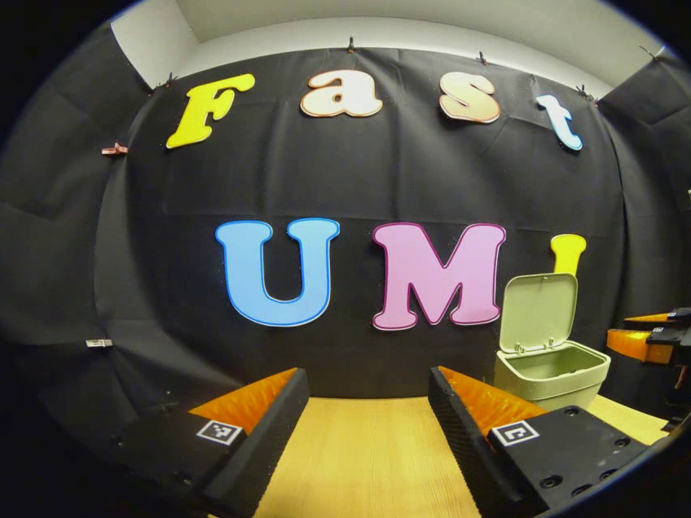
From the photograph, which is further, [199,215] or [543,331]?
[199,215]

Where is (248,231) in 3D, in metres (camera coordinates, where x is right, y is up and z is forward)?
(-0.256, 0.081, 0.652)

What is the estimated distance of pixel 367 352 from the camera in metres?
0.67

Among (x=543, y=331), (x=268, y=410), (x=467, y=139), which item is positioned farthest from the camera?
(x=467, y=139)

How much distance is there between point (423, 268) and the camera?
0.64 m

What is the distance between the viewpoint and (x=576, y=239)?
598 millimetres

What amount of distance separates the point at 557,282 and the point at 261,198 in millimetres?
769

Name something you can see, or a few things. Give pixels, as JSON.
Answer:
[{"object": "bin", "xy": [553, 375]}]

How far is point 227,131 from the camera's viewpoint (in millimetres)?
651

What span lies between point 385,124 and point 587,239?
793 millimetres

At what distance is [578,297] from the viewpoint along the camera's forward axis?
61.3 centimetres

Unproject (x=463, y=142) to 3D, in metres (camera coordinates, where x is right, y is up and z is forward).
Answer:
(0.328, 0.375, 0.615)

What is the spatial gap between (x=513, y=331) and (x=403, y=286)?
0.30m

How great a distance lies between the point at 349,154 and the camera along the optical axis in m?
0.64

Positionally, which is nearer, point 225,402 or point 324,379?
point 225,402

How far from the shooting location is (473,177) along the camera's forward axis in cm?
62.0

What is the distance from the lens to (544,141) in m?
0.59

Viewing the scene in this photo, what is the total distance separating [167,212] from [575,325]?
143.6cm
